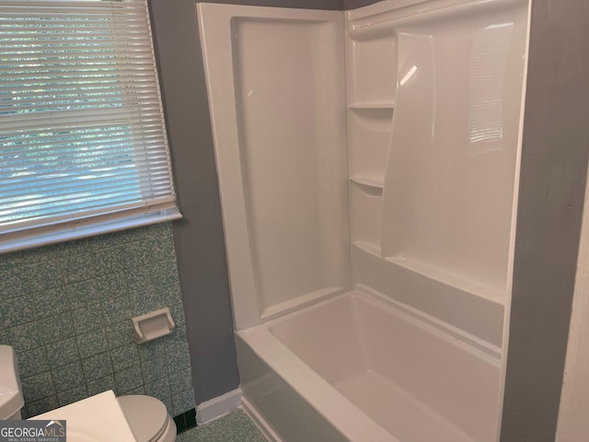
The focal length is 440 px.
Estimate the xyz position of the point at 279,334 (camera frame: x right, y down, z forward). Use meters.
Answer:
(-0.08, 0.57, 2.21)

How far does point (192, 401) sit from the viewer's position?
7.11 ft

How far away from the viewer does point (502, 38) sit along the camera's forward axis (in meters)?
1.63

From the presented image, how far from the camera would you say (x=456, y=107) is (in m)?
1.85

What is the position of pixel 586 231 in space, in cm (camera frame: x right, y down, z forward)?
(35, 1, 53)

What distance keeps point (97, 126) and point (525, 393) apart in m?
1.64

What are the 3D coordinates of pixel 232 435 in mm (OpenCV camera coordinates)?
(-298, 1028, 2123)

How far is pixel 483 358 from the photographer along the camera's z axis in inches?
72.8

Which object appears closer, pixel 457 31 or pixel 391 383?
pixel 457 31

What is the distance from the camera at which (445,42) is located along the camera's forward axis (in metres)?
1.83

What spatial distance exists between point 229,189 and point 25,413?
1.22m

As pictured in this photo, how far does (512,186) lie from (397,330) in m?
0.92

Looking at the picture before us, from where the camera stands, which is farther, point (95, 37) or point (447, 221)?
point (447, 221)

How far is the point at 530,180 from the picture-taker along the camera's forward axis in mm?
597

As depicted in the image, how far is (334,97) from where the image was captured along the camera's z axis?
2238 millimetres

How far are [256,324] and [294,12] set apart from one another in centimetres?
150

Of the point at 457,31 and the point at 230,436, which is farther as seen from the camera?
the point at 230,436

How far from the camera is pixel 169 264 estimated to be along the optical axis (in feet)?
6.40

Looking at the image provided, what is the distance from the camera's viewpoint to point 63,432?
94 cm

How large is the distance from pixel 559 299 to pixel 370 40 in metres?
1.82

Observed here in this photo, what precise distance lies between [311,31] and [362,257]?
1.19m
